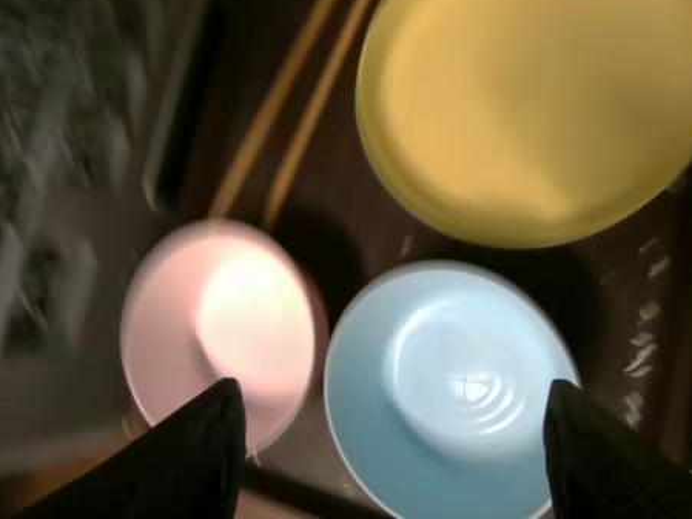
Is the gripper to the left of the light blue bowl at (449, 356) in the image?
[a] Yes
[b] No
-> [a] Yes
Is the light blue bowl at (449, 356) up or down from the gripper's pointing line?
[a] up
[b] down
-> [b] down
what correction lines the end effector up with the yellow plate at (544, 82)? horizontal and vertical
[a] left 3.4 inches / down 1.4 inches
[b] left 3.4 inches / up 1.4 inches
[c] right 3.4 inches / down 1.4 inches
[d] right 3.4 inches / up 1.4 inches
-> [d] right 3.4 inches / up 1.4 inches
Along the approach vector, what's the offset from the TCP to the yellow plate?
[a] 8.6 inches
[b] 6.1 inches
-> [a] 8.6 inches
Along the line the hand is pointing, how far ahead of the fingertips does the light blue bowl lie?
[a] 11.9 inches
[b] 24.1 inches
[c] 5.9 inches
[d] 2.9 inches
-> [c] 5.9 inches
